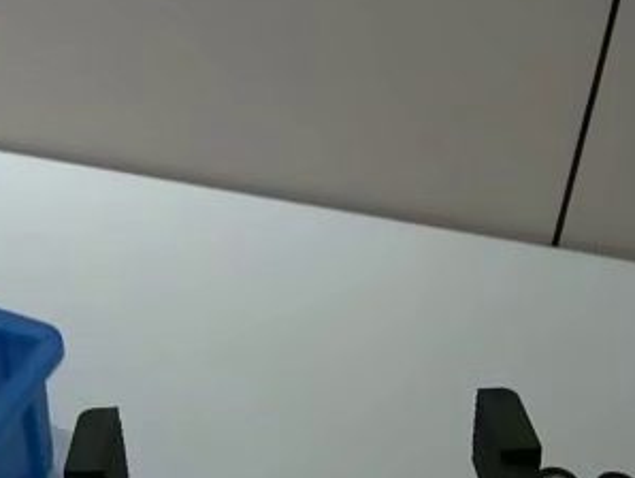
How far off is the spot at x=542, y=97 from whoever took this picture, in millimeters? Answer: Estimated at 505 millimeters.
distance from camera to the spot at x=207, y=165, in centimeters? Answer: 58.9 centimeters or so.
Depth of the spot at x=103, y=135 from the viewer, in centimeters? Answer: Estimated at 59.5 centimeters.
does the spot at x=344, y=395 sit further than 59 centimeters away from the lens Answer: No.
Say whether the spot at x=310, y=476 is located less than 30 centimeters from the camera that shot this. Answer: No.
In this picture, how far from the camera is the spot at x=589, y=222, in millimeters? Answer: Its depth is about 542 millimeters.
